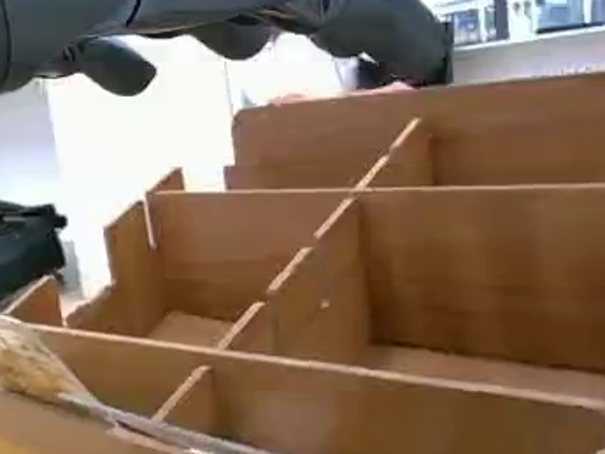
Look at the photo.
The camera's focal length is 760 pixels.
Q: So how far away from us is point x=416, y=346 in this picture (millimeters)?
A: Roughly 243 mm from the viewpoint.
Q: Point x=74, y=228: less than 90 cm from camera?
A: Yes
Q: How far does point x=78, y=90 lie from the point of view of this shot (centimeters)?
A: That's 60 cm.
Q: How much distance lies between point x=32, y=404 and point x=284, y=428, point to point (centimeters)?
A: Looks like 7 cm.
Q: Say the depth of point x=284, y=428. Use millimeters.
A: Point x=284, y=428 sits about 176 mm away.
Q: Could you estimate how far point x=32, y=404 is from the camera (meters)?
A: Roughly 0.19 m from the viewpoint.
